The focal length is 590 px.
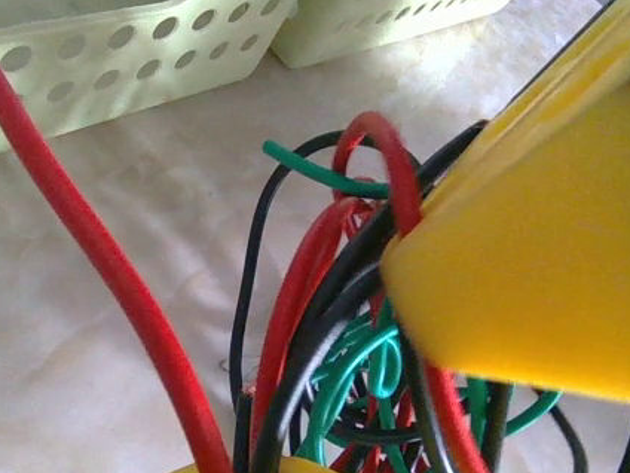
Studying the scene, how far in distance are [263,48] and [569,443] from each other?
0.559ft

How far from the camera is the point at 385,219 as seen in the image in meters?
0.08

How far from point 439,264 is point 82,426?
0.341 ft

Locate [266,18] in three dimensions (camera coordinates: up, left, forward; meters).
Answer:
(0.070, 0.016, 0.194)

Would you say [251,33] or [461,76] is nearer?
[251,33]

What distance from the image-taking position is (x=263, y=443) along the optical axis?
7.3cm

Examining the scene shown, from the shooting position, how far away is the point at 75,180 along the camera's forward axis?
167mm

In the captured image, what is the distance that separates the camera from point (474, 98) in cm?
30.6

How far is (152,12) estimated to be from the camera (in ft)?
0.48

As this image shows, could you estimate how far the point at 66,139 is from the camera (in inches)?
6.82

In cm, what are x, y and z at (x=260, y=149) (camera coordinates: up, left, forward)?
(3.1, 2.0, 21.2)

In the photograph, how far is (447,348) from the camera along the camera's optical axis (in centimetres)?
6.8

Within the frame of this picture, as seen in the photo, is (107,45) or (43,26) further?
(107,45)

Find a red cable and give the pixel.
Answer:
(115, 268)

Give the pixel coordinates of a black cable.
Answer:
(294, 391)

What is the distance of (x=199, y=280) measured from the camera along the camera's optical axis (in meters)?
0.17

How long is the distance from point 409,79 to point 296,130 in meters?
0.09

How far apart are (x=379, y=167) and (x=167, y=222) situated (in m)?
0.10

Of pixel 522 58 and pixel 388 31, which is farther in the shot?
pixel 522 58
